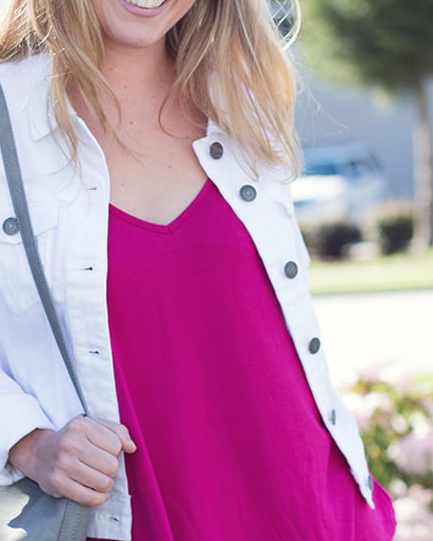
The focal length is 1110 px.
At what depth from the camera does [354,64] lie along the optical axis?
1868 centimetres

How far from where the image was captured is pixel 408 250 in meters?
18.9

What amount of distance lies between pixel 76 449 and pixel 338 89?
19.2 metres

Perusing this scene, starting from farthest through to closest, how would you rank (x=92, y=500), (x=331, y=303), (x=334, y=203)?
(x=334, y=203), (x=331, y=303), (x=92, y=500)

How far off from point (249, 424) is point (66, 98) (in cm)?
54

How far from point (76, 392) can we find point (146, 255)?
0.21 metres

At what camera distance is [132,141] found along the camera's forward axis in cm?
169

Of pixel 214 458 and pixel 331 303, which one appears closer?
pixel 214 458

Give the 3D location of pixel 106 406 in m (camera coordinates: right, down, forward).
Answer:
(-0.15, 0.18, 1.51)

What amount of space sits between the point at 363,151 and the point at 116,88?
921 inches

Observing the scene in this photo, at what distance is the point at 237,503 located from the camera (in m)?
1.57

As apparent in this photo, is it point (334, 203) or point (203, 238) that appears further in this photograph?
point (334, 203)

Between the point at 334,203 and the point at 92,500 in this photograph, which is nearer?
the point at 92,500

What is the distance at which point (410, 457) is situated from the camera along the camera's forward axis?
127 inches

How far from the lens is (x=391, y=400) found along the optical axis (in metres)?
3.31

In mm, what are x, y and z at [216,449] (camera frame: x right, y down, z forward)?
(0, 248, 1563)

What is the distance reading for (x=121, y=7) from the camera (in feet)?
5.38

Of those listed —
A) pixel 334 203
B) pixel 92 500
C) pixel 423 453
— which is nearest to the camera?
pixel 92 500

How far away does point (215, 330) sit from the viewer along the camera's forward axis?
1.57 metres

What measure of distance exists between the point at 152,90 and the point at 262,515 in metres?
0.69

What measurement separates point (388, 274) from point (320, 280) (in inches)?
36.2

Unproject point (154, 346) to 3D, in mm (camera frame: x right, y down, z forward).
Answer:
(-86, 105, 1542)

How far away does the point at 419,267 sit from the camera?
15.7m
